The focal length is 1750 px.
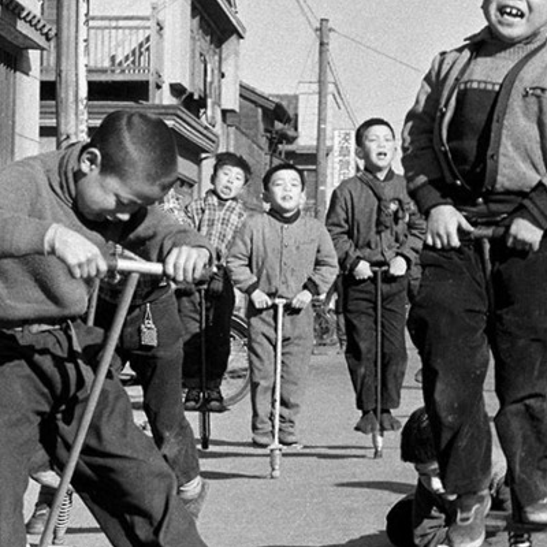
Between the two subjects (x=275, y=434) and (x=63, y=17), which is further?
(x=63, y=17)

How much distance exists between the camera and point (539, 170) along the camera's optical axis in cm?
515

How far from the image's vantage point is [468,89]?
519cm

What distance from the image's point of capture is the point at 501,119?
5.11m

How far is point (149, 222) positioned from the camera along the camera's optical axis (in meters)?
4.78

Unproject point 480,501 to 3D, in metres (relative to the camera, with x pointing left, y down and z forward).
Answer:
(-0.61, 0.67, 5.17)

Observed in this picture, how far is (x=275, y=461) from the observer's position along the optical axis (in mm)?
9325

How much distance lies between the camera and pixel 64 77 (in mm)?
14412

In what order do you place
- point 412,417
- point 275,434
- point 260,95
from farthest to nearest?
1. point 260,95
2. point 275,434
3. point 412,417

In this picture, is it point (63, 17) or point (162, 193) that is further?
point (63, 17)

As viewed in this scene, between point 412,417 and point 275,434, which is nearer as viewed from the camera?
point 412,417

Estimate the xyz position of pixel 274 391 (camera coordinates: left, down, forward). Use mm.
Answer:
(-4, 676, 10039)

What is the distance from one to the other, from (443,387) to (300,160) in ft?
228

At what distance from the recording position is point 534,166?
5.14 m

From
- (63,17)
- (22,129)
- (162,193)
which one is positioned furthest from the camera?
(22,129)

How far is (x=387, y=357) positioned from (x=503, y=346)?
5.13 meters

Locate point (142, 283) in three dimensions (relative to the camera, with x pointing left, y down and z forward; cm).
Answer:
(53, 4, 710)

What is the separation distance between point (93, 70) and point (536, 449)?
95.1ft

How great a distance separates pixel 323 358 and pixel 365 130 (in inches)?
566

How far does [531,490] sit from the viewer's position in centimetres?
500

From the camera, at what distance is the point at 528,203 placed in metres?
5.01

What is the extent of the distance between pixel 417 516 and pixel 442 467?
122cm

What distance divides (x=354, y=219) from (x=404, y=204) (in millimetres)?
309
